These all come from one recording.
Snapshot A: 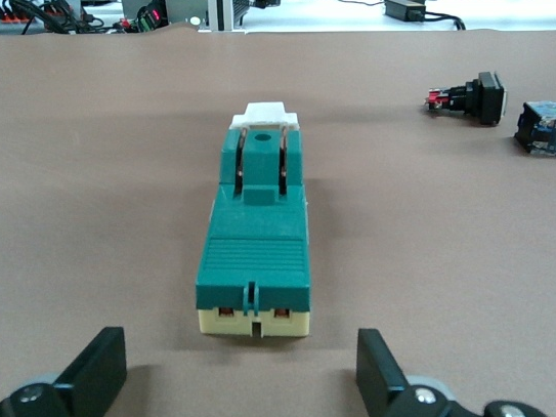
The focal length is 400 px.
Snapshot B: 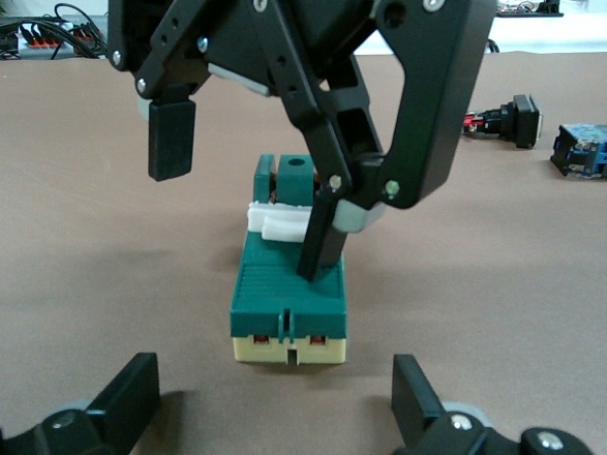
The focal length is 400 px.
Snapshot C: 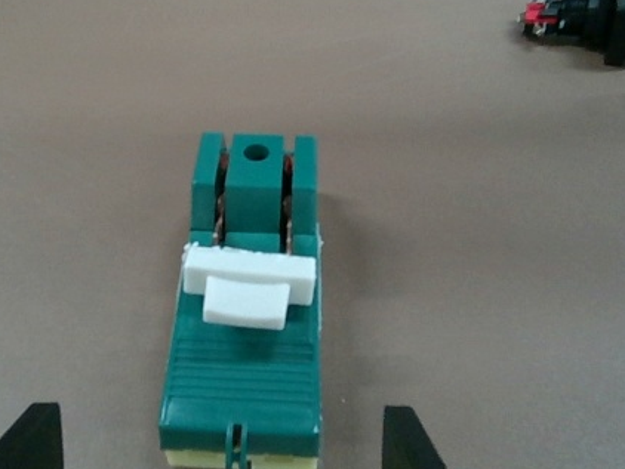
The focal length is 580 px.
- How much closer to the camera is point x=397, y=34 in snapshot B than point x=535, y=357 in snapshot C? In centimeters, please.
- 9.2 cm.
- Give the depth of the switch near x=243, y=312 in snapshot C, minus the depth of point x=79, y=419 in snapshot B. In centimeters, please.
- 4.6 cm.
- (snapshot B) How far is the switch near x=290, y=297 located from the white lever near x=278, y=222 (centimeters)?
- 3.1 cm.
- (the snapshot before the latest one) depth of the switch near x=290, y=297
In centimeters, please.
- 14.9 cm.
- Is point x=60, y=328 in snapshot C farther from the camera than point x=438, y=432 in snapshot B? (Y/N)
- Y.
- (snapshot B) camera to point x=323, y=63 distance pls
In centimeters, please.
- 12.9 cm.
